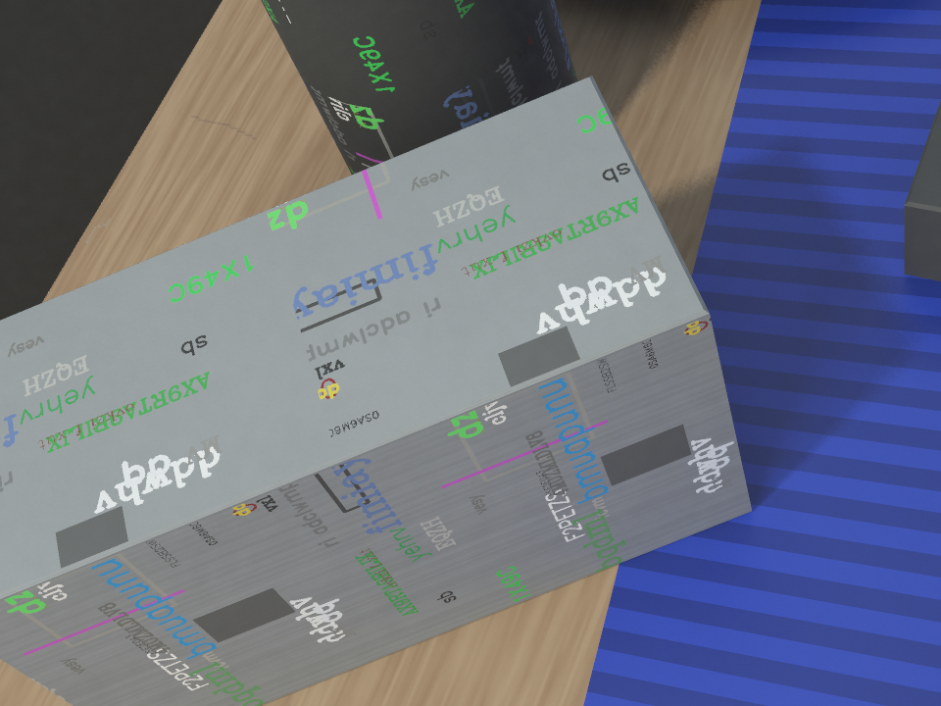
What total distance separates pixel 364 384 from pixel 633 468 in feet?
0.213

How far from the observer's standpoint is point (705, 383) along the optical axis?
0.292m

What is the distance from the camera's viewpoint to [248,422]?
0.933ft

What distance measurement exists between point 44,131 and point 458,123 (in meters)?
0.361

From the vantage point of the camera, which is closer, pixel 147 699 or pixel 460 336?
pixel 460 336

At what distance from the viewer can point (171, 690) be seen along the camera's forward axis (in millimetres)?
331

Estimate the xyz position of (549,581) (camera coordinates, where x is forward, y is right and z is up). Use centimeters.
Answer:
(34.3, 1.9, -5.4)

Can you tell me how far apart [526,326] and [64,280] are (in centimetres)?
20.8

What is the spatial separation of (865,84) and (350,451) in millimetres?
203

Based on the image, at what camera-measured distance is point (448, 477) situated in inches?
11.48

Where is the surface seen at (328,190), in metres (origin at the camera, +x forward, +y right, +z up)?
(0.310, -0.030, 0.034)

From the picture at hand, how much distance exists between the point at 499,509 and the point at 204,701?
0.294ft

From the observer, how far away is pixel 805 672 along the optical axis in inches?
12.73

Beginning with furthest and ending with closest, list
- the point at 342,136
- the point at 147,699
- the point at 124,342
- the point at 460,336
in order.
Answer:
the point at 342,136 → the point at 147,699 → the point at 124,342 → the point at 460,336

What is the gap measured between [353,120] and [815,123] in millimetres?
126

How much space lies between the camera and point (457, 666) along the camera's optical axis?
0.345m

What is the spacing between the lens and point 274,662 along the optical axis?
33.5cm

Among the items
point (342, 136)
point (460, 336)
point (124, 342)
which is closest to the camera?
point (460, 336)

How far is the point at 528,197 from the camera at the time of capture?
0.969ft

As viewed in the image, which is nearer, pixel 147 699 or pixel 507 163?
pixel 507 163

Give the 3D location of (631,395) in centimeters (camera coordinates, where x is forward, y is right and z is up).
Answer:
(28.7, 3.2, -0.8)

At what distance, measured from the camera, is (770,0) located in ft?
1.394

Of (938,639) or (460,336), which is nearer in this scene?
(460,336)
